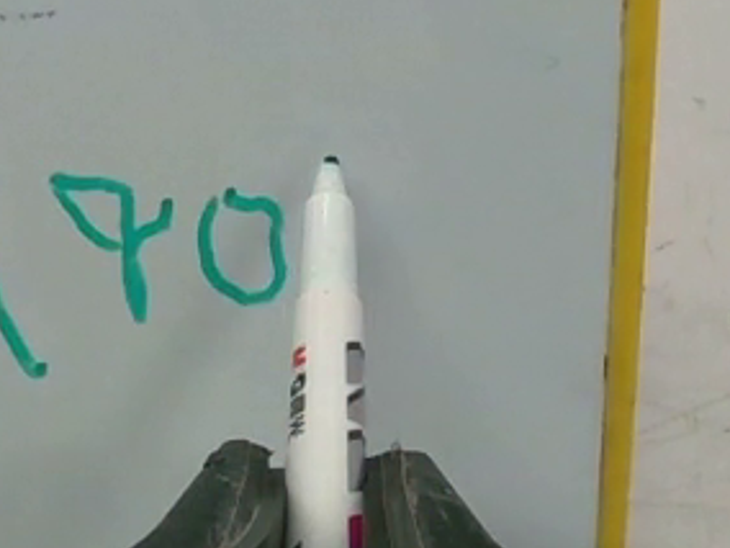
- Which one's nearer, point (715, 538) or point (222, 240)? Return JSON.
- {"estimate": "point (222, 240)"}
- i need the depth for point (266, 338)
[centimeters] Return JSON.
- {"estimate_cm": 19.4}
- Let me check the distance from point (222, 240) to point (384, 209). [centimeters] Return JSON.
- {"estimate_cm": 2.8}
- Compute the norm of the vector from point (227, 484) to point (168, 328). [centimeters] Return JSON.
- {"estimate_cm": 7.5}
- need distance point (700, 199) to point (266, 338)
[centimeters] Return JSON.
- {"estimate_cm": 30.4}
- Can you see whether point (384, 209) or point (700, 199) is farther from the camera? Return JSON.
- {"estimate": "point (700, 199)"}
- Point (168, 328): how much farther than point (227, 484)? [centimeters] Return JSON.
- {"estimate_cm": 7.1}
